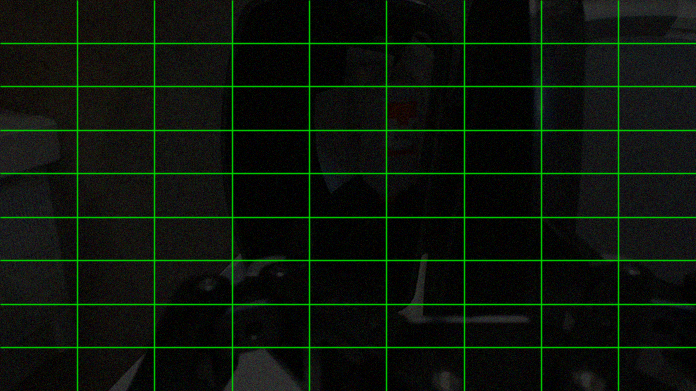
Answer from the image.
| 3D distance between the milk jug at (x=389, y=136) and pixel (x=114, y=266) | 118 cm |
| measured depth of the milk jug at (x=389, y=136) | 76 cm |
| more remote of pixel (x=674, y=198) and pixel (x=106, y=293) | Pixel (x=106, y=293) |
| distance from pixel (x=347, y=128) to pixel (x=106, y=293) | 117 cm |
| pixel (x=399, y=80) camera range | 77 cm |
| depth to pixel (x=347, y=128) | 89 cm |
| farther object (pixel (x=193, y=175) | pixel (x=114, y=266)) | Pixel (x=114, y=266) |
